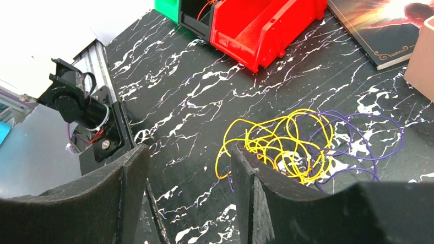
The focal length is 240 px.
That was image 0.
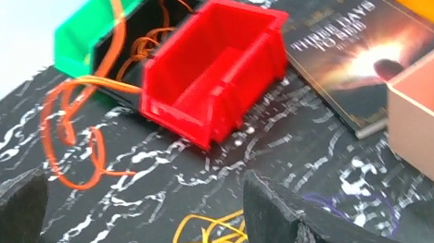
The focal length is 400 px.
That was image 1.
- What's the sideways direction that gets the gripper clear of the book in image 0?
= left
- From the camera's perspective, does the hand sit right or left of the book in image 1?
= left
